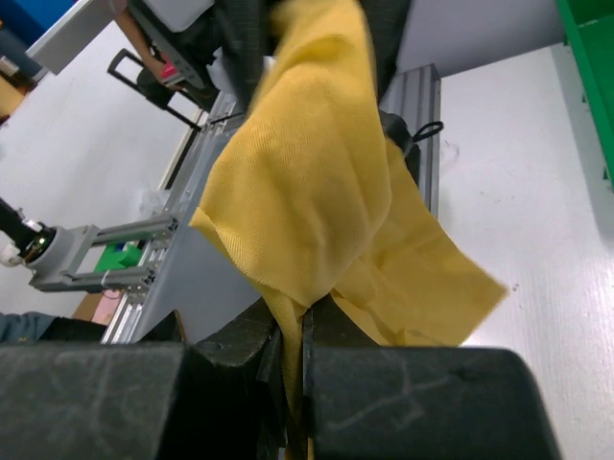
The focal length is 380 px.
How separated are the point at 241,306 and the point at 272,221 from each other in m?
0.503

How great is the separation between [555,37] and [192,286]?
0.702 m

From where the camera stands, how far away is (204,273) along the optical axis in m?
0.655

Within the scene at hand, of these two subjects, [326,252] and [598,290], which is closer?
[326,252]

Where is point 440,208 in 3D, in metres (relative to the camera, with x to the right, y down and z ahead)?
(0.165, -0.026, 0.493)

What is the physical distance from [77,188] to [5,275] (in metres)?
0.571

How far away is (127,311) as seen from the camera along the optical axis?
70.8cm

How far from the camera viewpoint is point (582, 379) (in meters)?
0.324

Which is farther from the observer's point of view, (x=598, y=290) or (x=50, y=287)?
(x=50, y=287)

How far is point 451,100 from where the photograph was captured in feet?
1.947

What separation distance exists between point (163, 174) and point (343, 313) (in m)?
2.727

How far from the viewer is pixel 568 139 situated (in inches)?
18.01

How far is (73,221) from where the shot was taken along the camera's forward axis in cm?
200.3

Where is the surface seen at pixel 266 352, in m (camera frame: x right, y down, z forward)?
(-0.009, 0.023, 0.068)

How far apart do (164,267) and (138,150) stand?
6.568ft

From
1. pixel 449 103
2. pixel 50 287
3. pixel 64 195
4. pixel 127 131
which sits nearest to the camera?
pixel 449 103

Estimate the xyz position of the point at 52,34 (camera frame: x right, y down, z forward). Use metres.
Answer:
(-0.460, -0.341, 0.654)

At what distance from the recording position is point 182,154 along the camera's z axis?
272.0cm

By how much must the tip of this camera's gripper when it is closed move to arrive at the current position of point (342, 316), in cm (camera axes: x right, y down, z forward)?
(1.2, 0.4, -5.5)

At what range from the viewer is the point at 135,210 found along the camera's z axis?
2.353 metres

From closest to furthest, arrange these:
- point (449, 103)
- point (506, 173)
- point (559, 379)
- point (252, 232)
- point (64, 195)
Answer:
1. point (252, 232)
2. point (559, 379)
3. point (506, 173)
4. point (449, 103)
5. point (64, 195)

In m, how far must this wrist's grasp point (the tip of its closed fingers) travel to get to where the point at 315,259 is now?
0.053

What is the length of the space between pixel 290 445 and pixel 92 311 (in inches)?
88.33

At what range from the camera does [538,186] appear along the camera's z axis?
44.3 cm

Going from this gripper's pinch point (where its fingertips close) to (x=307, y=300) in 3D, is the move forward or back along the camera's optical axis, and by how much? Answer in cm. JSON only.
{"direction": "back", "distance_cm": 4.9}

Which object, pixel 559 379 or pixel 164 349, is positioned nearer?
pixel 164 349

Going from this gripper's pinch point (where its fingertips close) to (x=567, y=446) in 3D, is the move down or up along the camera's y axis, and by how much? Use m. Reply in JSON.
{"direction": "down", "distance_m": 0.160}
